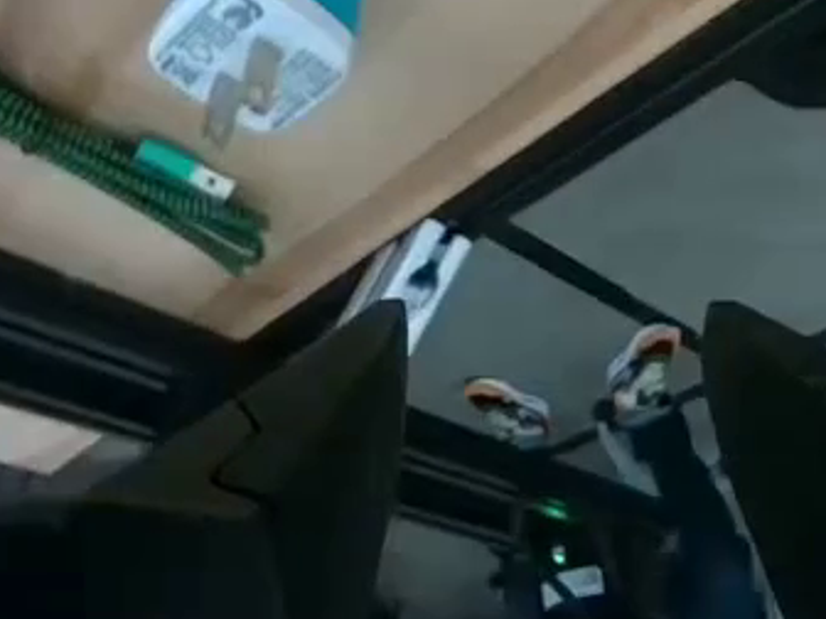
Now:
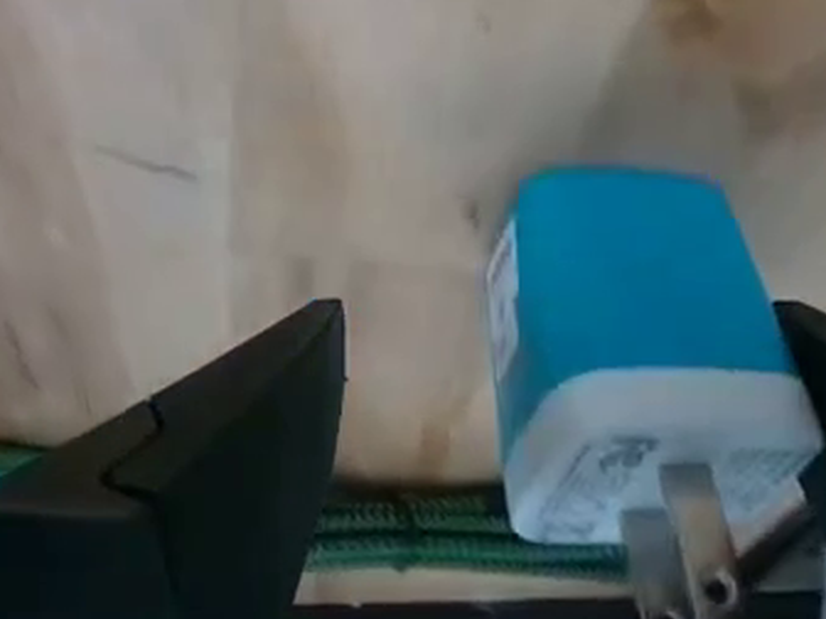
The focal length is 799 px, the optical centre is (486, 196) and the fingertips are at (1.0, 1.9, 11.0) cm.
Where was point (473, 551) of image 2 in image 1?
[90, 163]
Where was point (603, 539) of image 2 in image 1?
[197, 97]
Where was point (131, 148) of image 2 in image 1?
out of view
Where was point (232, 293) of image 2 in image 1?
out of view
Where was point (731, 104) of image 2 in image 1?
out of view
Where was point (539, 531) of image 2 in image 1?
[163, 64]
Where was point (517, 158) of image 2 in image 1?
out of view
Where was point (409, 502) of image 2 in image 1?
[49, 123]
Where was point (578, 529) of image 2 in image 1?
[188, 73]
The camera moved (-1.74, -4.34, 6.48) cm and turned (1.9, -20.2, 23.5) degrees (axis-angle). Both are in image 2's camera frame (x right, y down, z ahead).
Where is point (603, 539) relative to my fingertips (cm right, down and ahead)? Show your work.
Same point in image 1: (197, 97)
Lens distortion: small
With the camera's turn undone = (197, 97) rotated by (-1.9, 20.2, -23.5) degrees = (474, 189)
Parallax in y = 189 - 539 = -350 px
Pixels from centre = 189 - 196 = -7 px
Depth = (focal length * move down - pixels from centre * move ahead) / parallax = (799 * (-4.34) - (-7) * 6.48) / (-350) = (-3467.66 - (-45.36)) / (-350) = -3422.3 / (-350) = 9.8 cm
Right of the camera = (x - centre x) * depth / focal length = (603 - 486) * 9.8 / 799 = 1.4 cm
Down from the camera = (y - centre y) * depth / focal length = (539 - 196) * 9.8 / 799 = 4.2 cm
Offset = (right, down, depth) - fingertips = (1.4, 4.2, 9.8) - (1.0, 1.9, 11.0) = (0.4, 2.3, -1.2) cm
Between the fingers? maybe
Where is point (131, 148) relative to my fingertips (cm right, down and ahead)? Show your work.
Same point in image 1: out of view, so can't triangulate
Depth by eye: about 9.0 cm
Right of the camera = (x - centre x) * depth / focal length = (131 - 486) * 9.0 / 799 = -4.0 cm
Down from the camera = (y - centre y) * depth / focal length = (148 - 196) * 9.0 / 799 = -0.5 cm
Offset = (right, down, depth) - fingertips = (-4.0, -0.5, 9.0) - (1.0, 1.9, 11.0) = (-5.0, -2.4, -2.0) cm
Between the fingers? no
